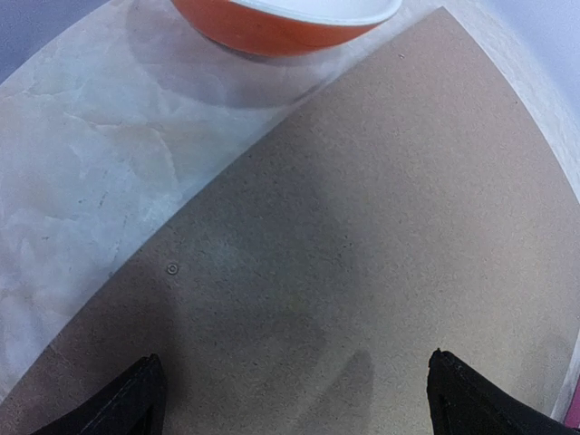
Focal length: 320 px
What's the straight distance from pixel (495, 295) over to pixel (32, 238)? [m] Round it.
Somewhere around 0.24 metres.
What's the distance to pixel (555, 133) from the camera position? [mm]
I'd estimate 262 millimetres.
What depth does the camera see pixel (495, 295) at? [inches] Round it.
Pixel (495, 295) sits about 7 inches away.
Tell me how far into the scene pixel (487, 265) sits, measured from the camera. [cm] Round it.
Depth: 17 centimetres.
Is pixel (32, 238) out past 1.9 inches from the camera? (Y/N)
Y
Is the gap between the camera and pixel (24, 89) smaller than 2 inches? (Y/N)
N
